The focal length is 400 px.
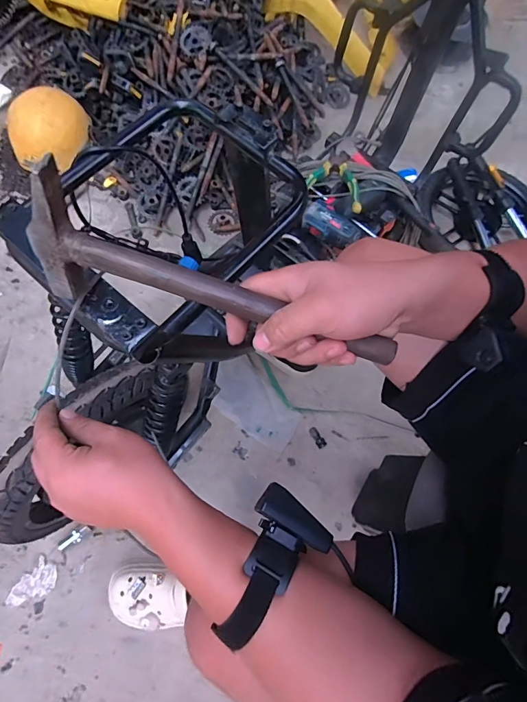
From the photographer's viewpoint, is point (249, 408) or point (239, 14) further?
point (239, 14)

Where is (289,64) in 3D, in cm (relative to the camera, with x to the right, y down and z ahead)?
(8.4, -91.2, 126.8)

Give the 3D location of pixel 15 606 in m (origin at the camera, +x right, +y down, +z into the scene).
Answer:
(-0.510, 0.525, 0.820)

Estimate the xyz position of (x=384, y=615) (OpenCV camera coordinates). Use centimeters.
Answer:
(9.7, 21.3, 32.0)

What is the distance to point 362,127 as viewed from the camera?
5.022 feet

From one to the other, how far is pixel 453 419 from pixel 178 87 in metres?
1.216

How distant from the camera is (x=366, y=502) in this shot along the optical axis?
2.784ft

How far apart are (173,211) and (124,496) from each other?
1015 millimetres

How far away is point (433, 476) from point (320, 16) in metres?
1.610

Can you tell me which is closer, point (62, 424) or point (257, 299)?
point (257, 299)

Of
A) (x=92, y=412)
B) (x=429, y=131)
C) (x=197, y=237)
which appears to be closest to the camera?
(x=92, y=412)

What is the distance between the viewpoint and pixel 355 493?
3.038 ft

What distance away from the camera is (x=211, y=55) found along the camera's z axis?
1185 millimetres

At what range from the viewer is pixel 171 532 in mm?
312

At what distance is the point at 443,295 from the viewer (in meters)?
0.308

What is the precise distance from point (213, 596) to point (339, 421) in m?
0.719

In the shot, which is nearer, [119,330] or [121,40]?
[119,330]

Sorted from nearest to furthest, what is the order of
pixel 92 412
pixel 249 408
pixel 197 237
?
1. pixel 92 412
2. pixel 249 408
3. pixel 197 237

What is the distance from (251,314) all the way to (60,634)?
34.86 inches

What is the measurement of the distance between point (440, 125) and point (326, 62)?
1.617 ft

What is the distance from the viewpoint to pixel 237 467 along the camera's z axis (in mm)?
931

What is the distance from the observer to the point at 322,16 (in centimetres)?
142.2

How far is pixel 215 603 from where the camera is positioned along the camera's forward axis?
0.995ft
